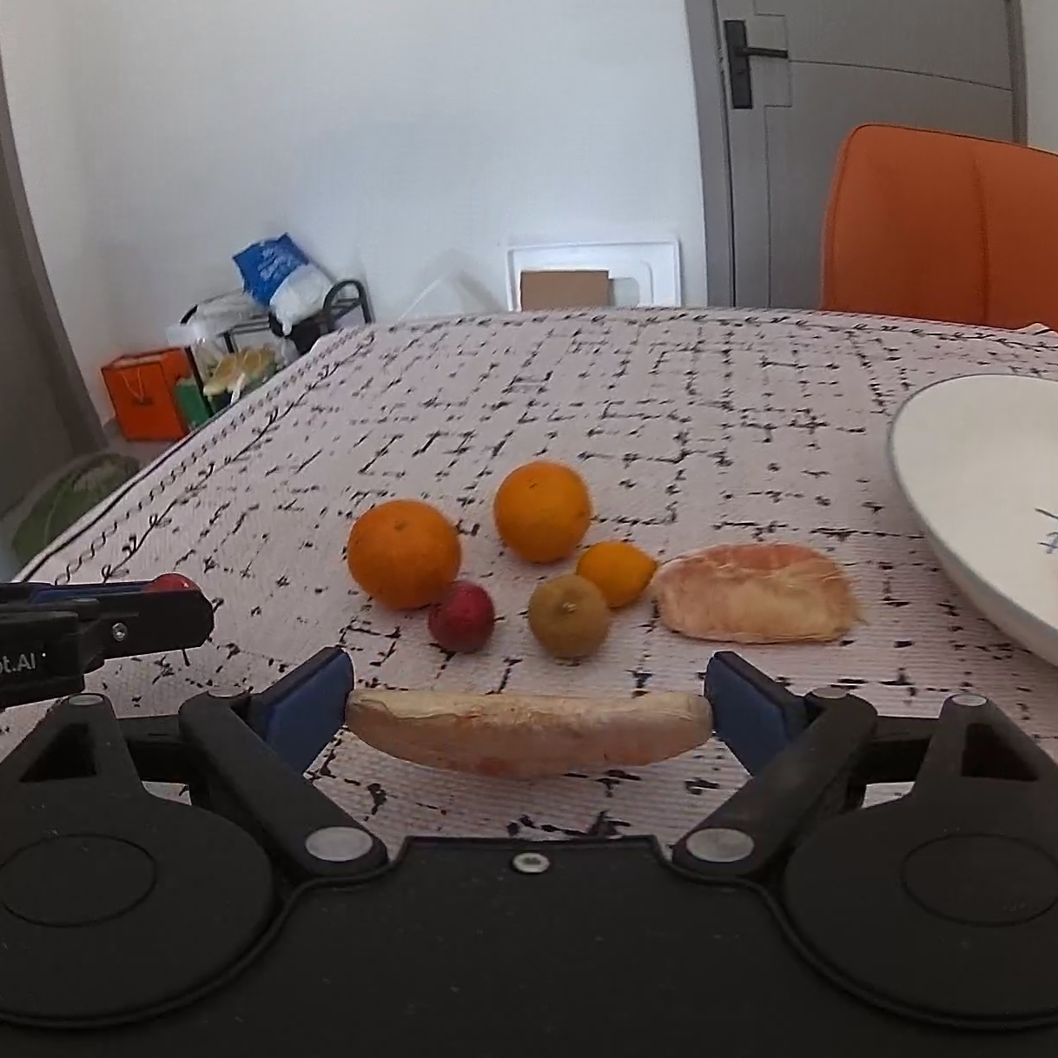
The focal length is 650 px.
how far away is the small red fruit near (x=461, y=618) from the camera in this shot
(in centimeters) 21.1 centimeters
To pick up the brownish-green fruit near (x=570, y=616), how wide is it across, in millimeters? 26 millimeters
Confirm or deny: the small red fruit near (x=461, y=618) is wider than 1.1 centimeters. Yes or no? yes
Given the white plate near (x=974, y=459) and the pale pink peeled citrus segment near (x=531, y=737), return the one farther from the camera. the white plate
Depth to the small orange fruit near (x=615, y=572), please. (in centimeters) 22.1 centimeters
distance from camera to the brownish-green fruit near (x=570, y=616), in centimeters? 20.0 centimeters
